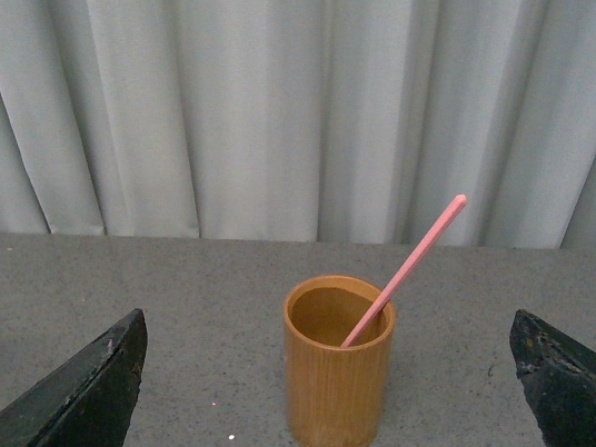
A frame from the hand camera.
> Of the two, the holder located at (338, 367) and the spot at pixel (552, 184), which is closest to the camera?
the holder located at (338, 367)
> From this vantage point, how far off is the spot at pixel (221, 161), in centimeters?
60.1 cm
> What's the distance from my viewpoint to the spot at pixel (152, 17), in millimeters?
487 mm
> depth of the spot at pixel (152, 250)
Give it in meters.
0.611 m
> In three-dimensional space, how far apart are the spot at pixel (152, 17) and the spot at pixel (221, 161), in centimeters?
19.5 cm
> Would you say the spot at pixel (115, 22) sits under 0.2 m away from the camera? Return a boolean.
false
